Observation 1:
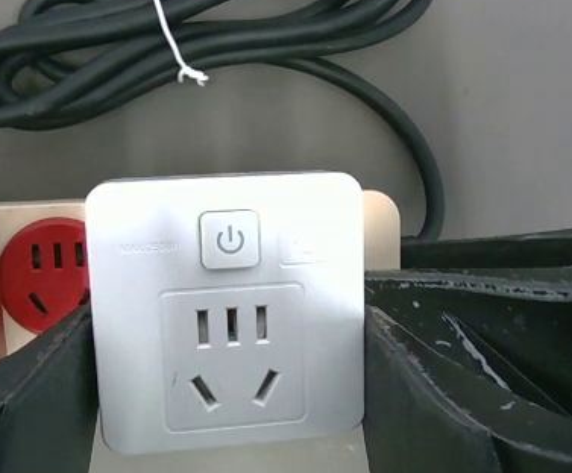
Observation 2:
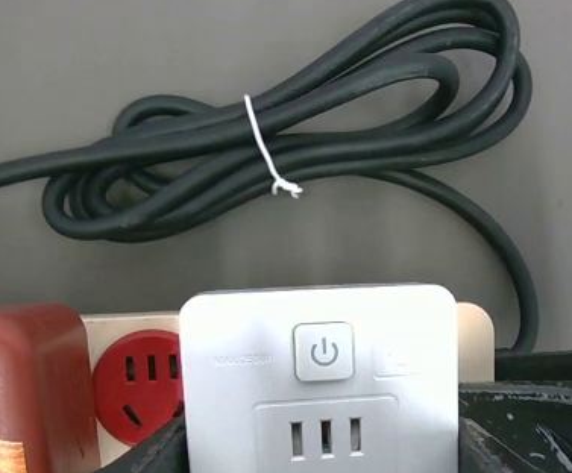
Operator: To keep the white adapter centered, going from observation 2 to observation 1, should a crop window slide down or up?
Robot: up
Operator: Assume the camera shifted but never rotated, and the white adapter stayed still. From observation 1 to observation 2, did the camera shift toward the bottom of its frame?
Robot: no
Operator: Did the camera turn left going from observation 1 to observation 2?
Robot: yes
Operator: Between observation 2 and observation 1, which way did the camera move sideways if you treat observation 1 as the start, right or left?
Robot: left
